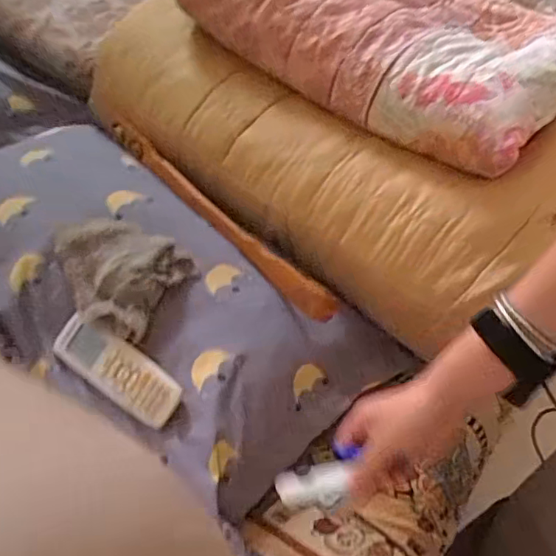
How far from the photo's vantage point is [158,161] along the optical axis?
0.760 m

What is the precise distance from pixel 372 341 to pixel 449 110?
0.925 ft

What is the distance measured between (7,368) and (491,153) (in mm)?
572

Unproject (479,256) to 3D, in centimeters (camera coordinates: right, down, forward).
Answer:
(22.0, -2.3, 60.0)

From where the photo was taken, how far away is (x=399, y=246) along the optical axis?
0.626 meters

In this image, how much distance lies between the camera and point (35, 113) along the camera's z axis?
889 mm

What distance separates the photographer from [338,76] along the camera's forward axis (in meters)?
0.681

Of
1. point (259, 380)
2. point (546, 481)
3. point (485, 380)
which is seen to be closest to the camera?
point (485, 380)

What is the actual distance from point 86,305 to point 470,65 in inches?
20.45

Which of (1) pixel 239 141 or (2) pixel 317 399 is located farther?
(1) pixel 239 141

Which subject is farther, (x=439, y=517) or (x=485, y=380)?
(x=439, y=517)

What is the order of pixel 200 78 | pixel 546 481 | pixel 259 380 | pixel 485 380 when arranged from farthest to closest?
1. pixel 200 78
2. pixel 546 481
3. pixel 259 380
4. pixel 485 380

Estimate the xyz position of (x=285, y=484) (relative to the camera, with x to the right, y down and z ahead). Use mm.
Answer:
(7, 183, 488)

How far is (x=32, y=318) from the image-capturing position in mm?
613

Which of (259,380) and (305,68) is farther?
(305,68)

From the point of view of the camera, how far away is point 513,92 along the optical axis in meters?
0.616

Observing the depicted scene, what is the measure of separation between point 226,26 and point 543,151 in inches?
17.28

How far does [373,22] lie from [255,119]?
190 millimetres

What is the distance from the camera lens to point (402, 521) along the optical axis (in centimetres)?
59.3

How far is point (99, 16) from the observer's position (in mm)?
1065

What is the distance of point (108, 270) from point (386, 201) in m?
0.323

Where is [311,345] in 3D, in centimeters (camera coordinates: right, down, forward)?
(3.9, 7.8, 63.4)

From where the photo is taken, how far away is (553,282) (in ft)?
1.300
